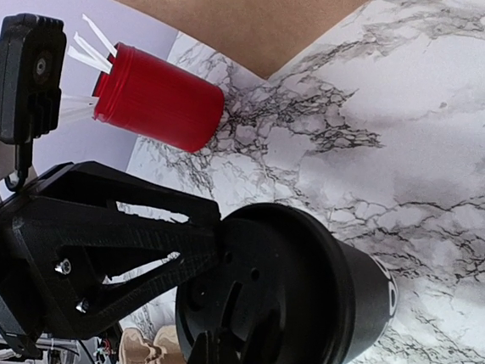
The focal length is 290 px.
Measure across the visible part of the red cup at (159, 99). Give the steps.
True size ≈ 9.5 cm
Opposite edges: (145, 135), (173, 65)
Size in pixels = √((173 - 145)² + (135 - 65)²) = 75 px
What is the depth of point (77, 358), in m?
0.705
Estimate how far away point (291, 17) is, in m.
0.239
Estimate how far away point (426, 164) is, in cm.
15.5
